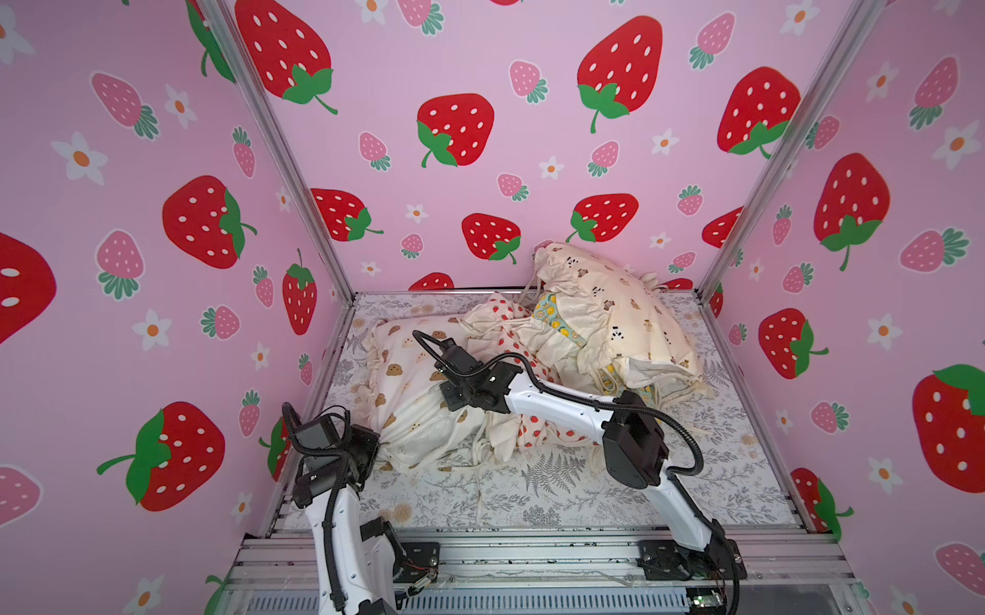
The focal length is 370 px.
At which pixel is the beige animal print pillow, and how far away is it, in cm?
(628, 323), 87.2 cm
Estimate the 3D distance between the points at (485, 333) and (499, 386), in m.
0.345
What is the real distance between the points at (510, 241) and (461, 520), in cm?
77.3
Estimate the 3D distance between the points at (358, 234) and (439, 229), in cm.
23.9
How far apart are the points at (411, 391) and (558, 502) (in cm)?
41.4
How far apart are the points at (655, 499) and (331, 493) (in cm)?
48.9
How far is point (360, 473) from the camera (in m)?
0.689
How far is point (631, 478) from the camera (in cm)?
55.3
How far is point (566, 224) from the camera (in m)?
1.099
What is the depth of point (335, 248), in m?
1.133
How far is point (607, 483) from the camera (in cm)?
85.9
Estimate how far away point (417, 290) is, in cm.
126.0
